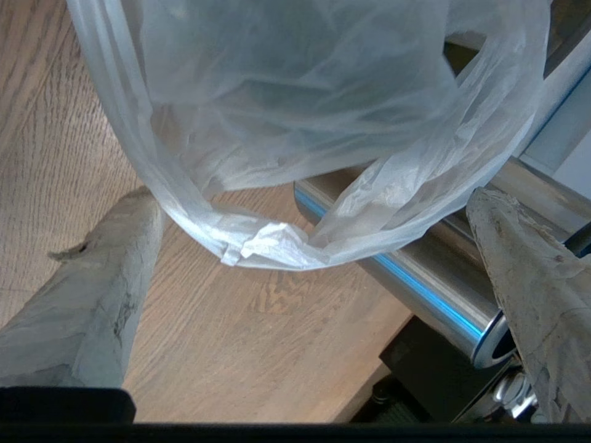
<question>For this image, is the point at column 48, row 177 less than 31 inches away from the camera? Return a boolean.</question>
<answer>true</answer>
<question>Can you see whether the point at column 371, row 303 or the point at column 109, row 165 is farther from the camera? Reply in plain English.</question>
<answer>It would be the point at column 371, row 303.</answer>
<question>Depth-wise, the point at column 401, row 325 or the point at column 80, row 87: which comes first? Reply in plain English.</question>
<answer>It looks like the point at column 80, row 87 is nearer.</answer>
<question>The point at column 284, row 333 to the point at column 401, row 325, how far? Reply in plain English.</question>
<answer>It comes to 20.3 inches.</answer>
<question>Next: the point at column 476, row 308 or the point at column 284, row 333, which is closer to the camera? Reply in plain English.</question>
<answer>The point at column 476, row 308 sits closer.</answer>
